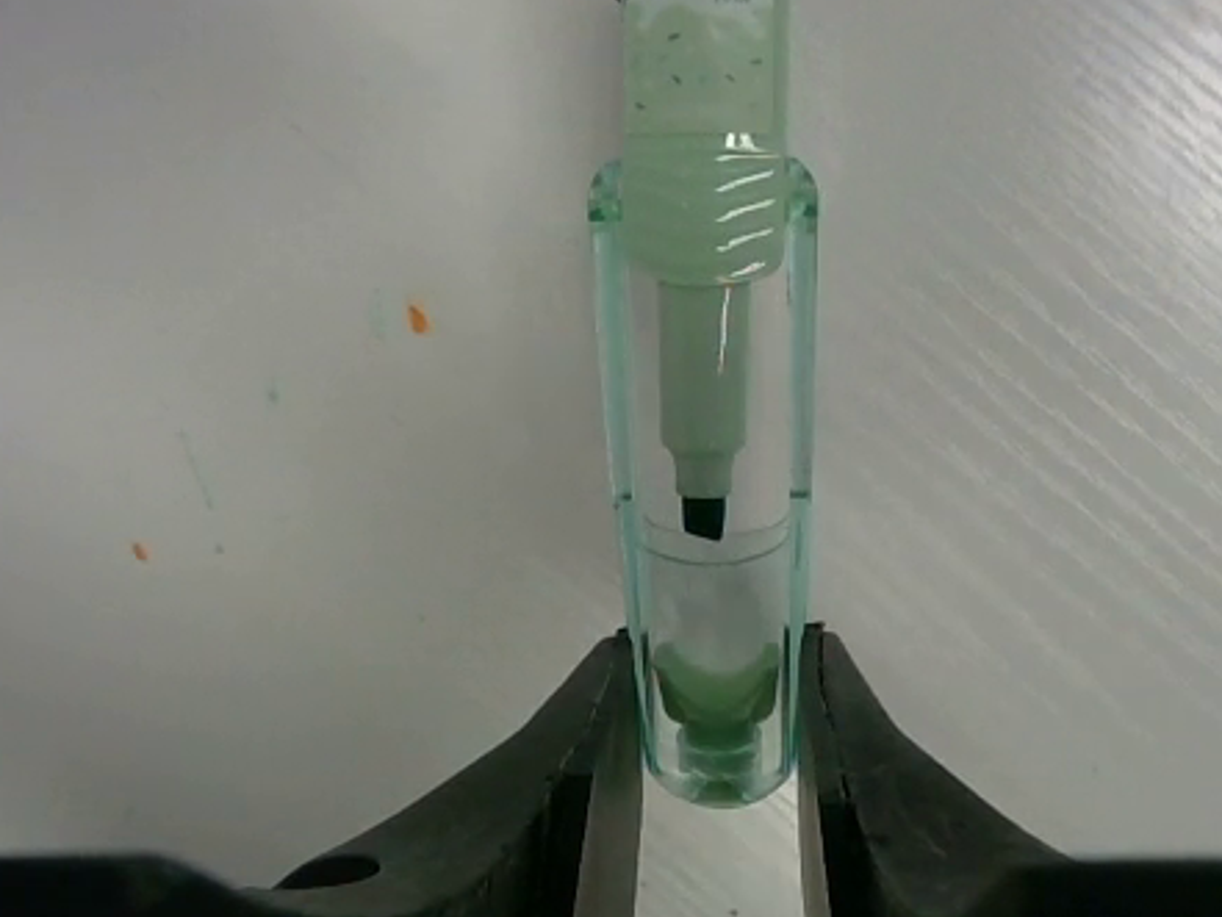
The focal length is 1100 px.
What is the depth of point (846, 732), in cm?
10.6
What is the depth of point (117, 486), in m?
0.192
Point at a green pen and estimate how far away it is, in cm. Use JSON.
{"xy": [705, 217], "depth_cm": 12.0}
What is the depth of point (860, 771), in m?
0.096
